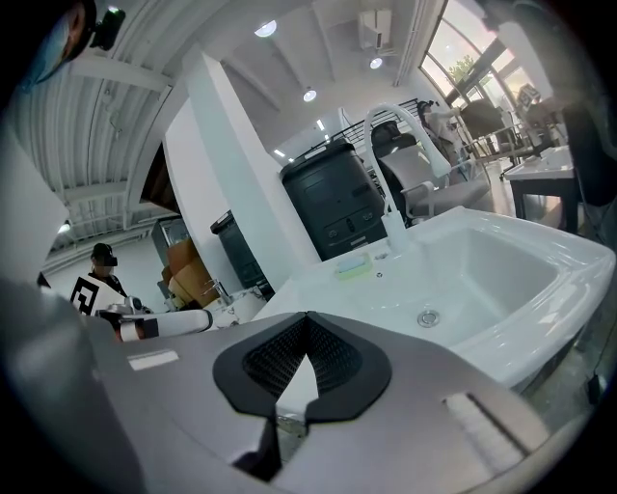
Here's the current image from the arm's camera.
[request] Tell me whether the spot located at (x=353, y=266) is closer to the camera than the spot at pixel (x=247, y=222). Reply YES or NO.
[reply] YES.
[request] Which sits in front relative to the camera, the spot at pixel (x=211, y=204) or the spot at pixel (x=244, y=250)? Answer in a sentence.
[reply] In this photo, of the spot at pixel (x=211, y=204) and the spot at pixel (x=244, y=250), the one closer to the camera is the spot at pixel (x=244, y=250).
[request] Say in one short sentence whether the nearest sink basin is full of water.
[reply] No, the nearest sink basin is not full of water.
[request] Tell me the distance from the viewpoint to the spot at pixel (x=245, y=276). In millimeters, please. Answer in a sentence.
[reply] The camera is separated from the spot at pixel (x=245, y=276) by 1154 millimeters.
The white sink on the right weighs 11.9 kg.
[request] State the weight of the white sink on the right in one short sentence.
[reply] The white sink on the right weighs 11.9 kg.
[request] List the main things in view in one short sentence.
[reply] In view are a white sink with a curved faucet, a sponge, a black gripper, dark bins, cardboard boxes, chairs, a person and ceiling lights.
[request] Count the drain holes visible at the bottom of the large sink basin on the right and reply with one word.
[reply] One
